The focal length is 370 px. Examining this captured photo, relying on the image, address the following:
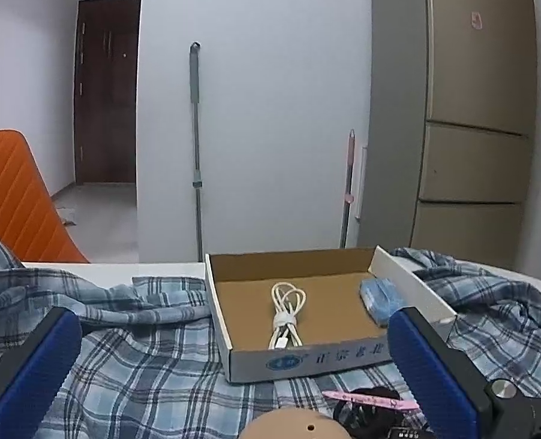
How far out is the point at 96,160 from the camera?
378.7 cm

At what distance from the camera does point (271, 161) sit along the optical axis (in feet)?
4.880

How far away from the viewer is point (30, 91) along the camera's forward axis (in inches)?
99.70

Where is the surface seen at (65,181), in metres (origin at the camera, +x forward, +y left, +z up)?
(3.555, 2.218, 0.398)

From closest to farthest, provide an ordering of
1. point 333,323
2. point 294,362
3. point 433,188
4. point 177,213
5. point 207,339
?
point 294,362
point 207,339
point 333,323
point 433,188
point 177,213

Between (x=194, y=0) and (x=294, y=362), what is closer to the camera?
(x=294, y=362)

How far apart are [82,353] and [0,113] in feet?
8.898

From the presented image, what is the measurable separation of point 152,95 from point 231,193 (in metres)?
0.511

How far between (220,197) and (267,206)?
201 millimetres

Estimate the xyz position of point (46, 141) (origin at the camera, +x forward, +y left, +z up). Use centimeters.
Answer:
(297.2, 211.1, 73.5)

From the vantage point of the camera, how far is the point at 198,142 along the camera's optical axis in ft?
4.619

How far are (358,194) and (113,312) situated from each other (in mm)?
1381

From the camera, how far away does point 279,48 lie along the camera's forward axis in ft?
4.448

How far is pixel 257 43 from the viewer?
133.7 cm

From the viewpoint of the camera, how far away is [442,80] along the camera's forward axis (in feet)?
3.230

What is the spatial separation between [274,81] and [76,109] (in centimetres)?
316.7

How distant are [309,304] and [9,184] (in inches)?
31.18

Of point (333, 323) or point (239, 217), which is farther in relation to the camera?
point (239, 217)

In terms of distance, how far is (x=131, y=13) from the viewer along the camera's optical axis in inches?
132.16

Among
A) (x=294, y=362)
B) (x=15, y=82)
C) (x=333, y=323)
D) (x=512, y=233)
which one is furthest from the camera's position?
(x=15, y=82)

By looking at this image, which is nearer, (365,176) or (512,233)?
(512,233)

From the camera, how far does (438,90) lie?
99.3 centimetres

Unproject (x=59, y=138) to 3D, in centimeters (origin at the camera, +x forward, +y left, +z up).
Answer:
(328.7, 216.8, 82.6)
